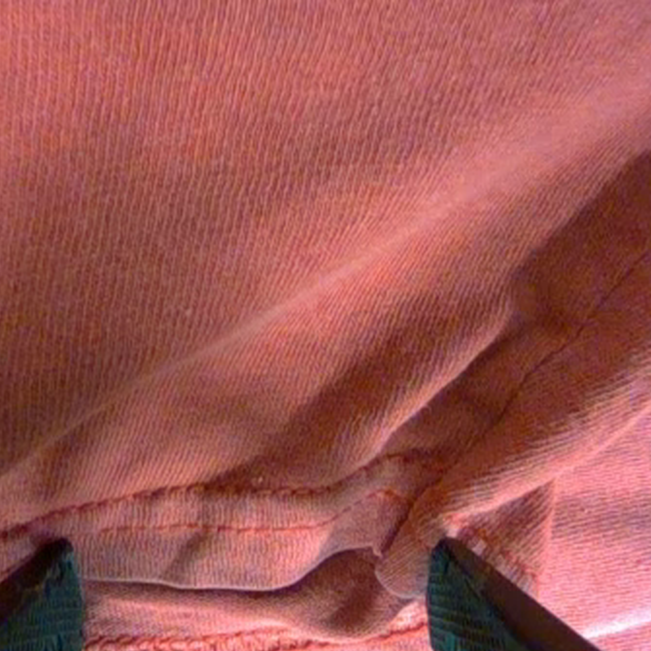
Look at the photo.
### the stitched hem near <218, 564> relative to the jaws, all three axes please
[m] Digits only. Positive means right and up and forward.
[-0.005, 0.003, -0.001]

